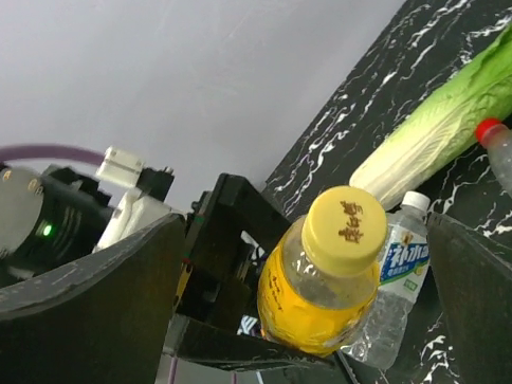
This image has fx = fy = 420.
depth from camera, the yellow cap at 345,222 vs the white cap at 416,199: closer
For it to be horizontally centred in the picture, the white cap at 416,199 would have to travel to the left.
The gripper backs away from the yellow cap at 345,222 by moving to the left.
